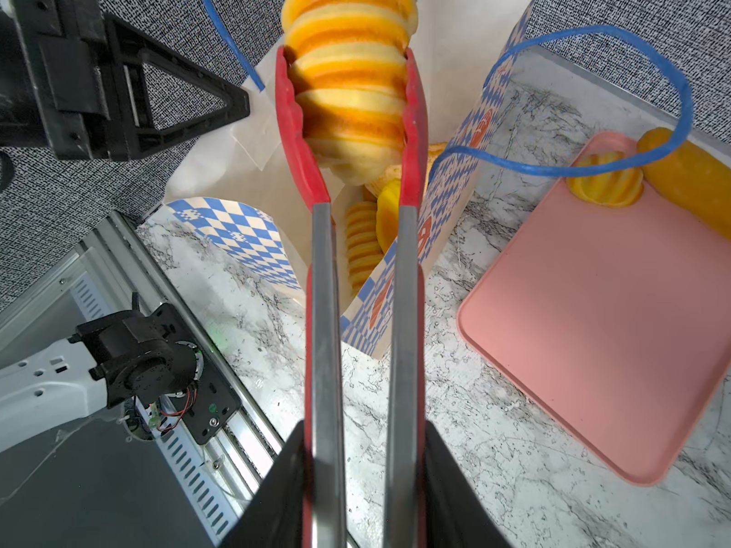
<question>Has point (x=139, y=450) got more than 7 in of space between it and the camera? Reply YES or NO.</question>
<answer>YES</answer>
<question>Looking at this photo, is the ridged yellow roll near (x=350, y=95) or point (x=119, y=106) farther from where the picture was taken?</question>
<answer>point (x=119, y=106)</answer>
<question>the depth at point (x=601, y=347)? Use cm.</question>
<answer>38.6</answer>
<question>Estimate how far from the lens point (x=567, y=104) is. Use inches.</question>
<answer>19.4</answer>
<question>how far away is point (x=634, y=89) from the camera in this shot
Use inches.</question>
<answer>19.7</answer>
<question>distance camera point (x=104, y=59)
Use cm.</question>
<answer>15.5</answer>
